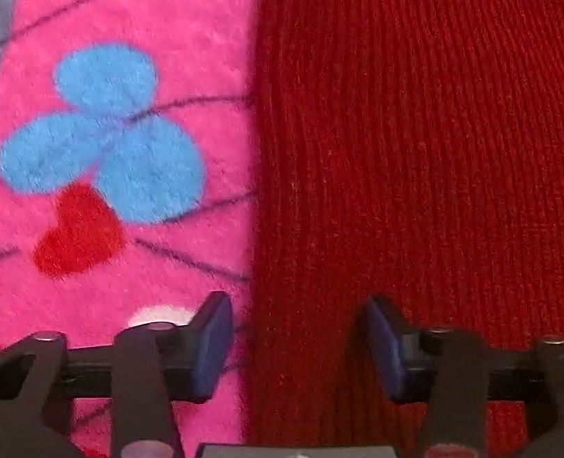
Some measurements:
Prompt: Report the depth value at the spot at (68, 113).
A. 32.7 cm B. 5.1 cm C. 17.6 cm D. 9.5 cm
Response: C

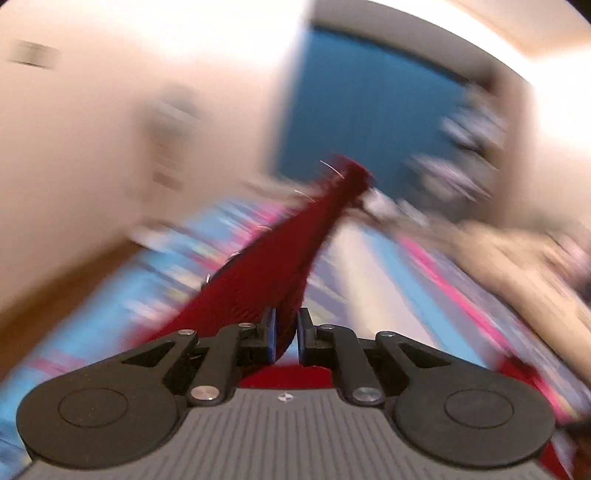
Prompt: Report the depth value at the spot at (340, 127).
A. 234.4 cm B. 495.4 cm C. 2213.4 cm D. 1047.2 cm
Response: A

